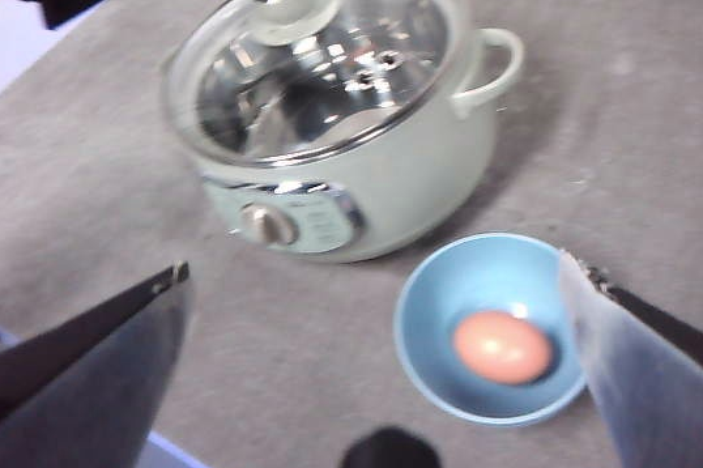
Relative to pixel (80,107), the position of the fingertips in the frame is lower.
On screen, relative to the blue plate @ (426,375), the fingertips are higher.
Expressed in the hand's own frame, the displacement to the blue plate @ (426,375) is 2.7cm to the right, 17.2cm down and 16.6cm forward.
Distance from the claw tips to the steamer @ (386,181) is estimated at 25.4cm.
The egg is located 24.6cm from the end effector's fingertips.
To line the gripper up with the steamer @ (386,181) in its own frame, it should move 0.4cm to the right and 7.8cm down.
